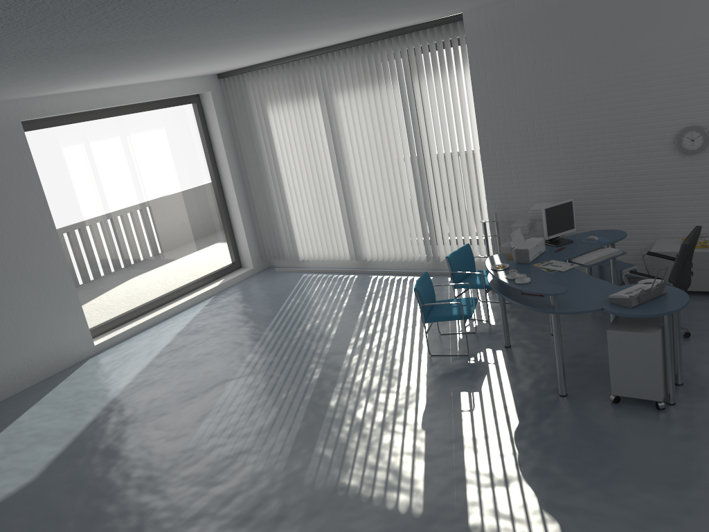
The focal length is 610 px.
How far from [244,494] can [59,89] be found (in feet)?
16.6

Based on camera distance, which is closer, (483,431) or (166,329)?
(483,431)

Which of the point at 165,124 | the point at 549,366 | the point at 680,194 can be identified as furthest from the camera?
the point at 165,124

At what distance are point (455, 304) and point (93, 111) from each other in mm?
5456

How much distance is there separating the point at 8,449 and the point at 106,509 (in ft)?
6.12

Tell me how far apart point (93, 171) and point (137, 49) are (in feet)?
12.9

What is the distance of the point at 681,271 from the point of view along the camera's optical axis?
5129 millimetres

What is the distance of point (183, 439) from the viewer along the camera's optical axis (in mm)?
5342

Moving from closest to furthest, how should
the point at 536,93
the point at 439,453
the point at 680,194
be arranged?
1. the point at 439,453
2. the point at 680,194
3. the point at 536,93

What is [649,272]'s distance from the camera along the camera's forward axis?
5.71 meters

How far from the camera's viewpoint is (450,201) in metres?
8.57

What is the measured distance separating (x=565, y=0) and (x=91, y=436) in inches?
252

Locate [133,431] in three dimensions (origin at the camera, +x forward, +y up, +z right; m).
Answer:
(5.65, -1.53, -2.03)

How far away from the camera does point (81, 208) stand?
805 cm

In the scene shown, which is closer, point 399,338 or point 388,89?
point 399,338

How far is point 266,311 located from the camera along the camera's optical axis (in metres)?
8.24

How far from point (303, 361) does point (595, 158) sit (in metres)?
3.87

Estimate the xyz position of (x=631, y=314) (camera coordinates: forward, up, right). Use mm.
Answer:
(4314, -338, 1948)

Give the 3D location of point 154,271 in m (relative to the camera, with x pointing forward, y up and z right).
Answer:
(8.99, -0.08, -2.92)

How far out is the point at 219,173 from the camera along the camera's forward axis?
32.4ft

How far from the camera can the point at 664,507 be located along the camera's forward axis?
355 centimetres

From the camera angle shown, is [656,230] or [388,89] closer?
[656,230]

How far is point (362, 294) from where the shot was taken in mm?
8179
